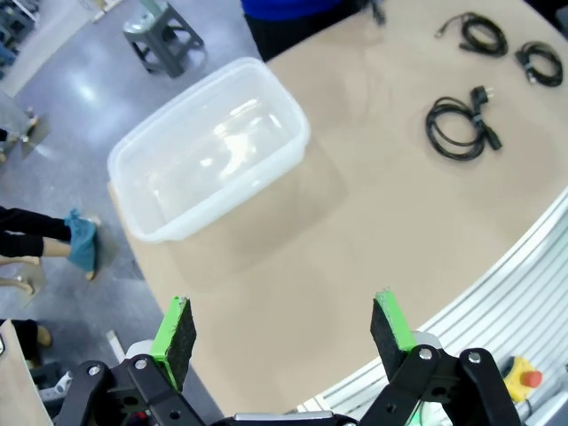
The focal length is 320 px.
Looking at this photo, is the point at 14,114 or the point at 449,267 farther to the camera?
the point at 14,114

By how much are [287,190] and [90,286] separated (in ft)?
5.307

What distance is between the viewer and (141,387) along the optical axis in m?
0.080

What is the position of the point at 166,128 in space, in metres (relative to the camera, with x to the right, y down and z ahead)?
(-0.220, -0.172, 0.563)

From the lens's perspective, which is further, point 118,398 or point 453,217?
point 453,217

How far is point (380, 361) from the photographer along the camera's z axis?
60.1 cm

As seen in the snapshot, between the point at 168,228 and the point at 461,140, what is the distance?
21.29 inches

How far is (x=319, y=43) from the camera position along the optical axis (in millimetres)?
636

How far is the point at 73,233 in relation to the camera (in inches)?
59.87

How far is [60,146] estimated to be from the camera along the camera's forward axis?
1952 millimetres

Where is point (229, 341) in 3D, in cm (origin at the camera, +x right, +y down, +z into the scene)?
(-9.4, 21.3, 53.0)

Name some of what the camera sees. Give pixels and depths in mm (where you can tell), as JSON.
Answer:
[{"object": "thinner coil", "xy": [479, 34], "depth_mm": 570}, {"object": "clear plastic bin", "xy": [209, 151]}, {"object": "power cord coil", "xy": [457, 124]}]

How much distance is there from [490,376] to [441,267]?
45.8 centimetres

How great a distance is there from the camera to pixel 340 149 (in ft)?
1.870

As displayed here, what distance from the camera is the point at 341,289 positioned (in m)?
0.516

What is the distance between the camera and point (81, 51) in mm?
2192

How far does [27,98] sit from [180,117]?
3.012 m

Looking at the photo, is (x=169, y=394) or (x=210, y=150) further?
(x=210, y=150)
